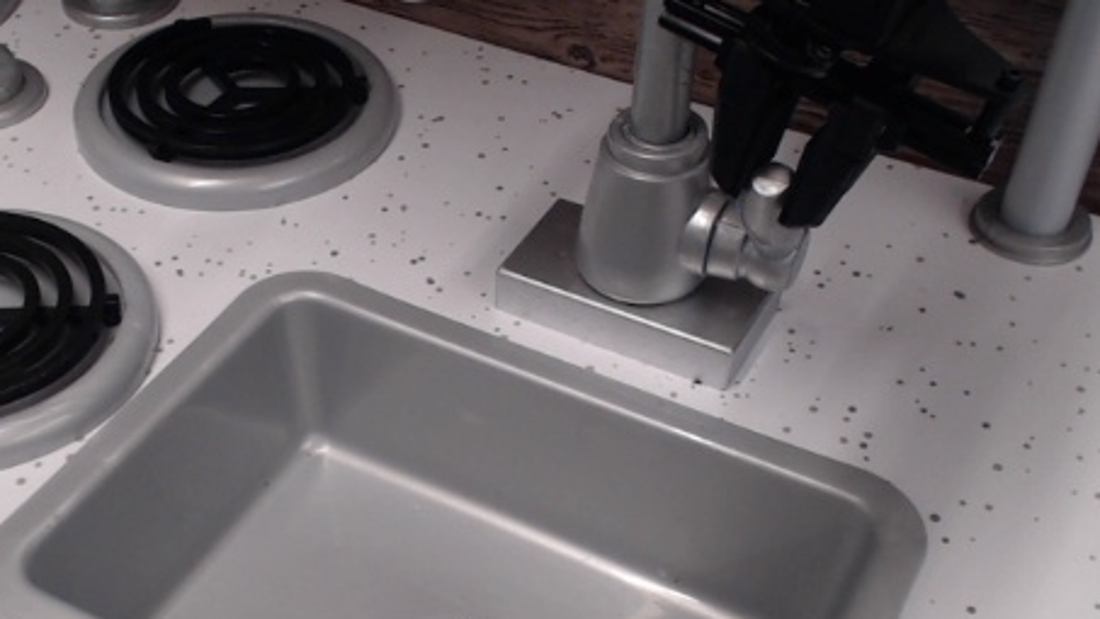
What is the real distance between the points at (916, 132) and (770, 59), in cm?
4.4
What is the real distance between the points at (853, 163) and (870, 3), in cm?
4.6
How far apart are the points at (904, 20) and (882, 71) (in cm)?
1.5
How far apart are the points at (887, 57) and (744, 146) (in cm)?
5.3
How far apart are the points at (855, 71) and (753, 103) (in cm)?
2.9
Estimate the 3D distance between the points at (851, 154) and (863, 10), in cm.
4.1
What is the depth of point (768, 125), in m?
0.43
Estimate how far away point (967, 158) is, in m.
0.40
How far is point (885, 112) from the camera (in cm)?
39.5
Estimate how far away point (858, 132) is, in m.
0.40
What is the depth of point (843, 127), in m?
0.40
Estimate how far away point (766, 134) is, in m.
0.43
